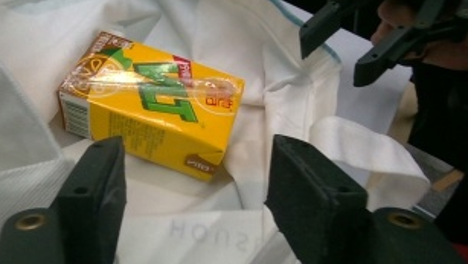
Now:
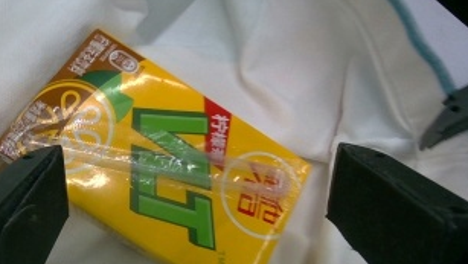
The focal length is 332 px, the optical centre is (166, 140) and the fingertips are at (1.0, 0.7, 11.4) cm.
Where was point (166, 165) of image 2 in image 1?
[158, 87]
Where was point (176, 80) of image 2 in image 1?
[153, 48]
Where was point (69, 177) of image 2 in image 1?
[105, 98]
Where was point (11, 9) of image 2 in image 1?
[50, 26]
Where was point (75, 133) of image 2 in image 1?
[103, 77]
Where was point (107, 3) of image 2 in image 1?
[105, 21]
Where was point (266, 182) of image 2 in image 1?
[219, 90]
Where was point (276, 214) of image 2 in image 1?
[229, 103]
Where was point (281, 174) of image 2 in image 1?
[227, 85]
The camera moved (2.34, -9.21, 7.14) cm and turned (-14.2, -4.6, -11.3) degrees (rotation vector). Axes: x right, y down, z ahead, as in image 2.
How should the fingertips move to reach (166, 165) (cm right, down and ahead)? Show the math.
In image 1: (158, 87)
Lens distortion: small
Without the rotation = (158, 87) rotated by (14.2, 4.6, 11.3) degrees = (205, 0)
Shift in y = 0 - 165 = -165 px
Pixels from centre = 0 - 140 = -140 px
Depth = (focal length × move down - pixels from centre × move ahead) / shift = (332 × (-9.21) - (-140) × 7.14) / (-165) = (-3057.72 - (-999.6)) / (-165) = -2058.12 / (-165) = 12.5 cm
Right of the camera = (x - centre x) × depth / focal length = (166 - 166) × 12.5 / 332 = 0.0 cm
Down from the camera = (y - centre y) × depth / focal length = (165 - 140) × 12.5 / 332 = 0.9 cm
From the fingertips = (right, down, depth) - fingertips = (0.0, 0.9, 12.5) - (1.0, 0.7, 11.4) = (-1.0, 0.2, 1.1) cm
If I closed now, would that point be between the fingertips? maybe
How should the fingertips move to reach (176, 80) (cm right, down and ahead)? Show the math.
In image 1: (153, 48)
Lens distortion: small
Without the rotation = (153, 48) rotated by (14.2, 4.6, 11.3) degrees = (209, -47)
Shift in y = -47 - 80 = -127 px
Pixels from centre = -47 - 140 = -187 px
Depth = (focal length × move down - pixels from centre × move ahead) / shift = (332 × (-9.21) - (-187) × 7.14) / (-127) = (-3057.72 - (-1335.18)) / (-127) = -1722.54 / (-127) = 13.6 cm
Right of the camera = (x - centre x) × depth / focal length = (176 - 166) × 13.6 / 332 = 0.4 cm
Down from the camera = (y - centre y) × depth / focal length = (80 - 140) × 13.6 / 332 = -2.5 cm
From the fingertips = (right, down, depth) - fingertips = (0.4, -2.5, 13.6) - (1.0, 0.7, 11.4) = (-0.6, -3.2, 2.2) cm
If I closed now, would that point be between the fingertips? no
